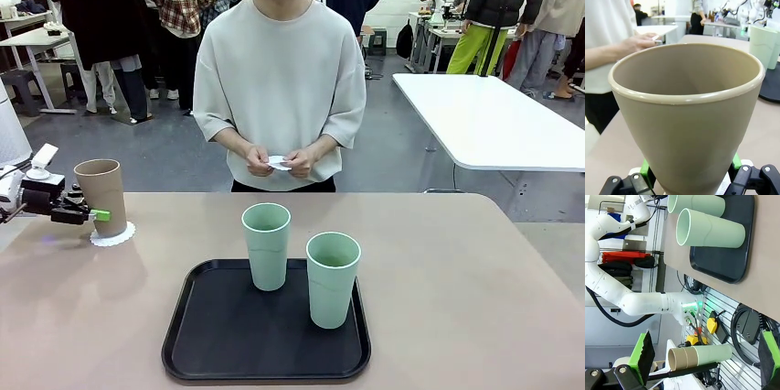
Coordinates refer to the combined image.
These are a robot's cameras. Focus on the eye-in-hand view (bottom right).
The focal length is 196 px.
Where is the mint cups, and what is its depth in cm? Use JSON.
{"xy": [708, 227], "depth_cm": 42.7}
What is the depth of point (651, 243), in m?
4.276
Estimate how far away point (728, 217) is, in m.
0.550
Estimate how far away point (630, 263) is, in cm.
405.8
